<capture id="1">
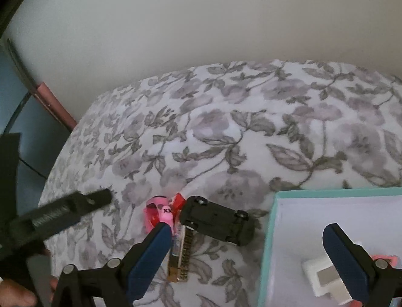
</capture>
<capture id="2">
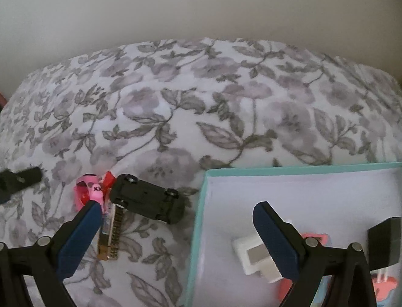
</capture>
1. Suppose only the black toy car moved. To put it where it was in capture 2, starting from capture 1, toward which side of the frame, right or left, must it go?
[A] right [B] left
B
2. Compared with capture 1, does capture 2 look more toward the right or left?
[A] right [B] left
A
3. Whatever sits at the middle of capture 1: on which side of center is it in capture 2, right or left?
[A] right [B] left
B
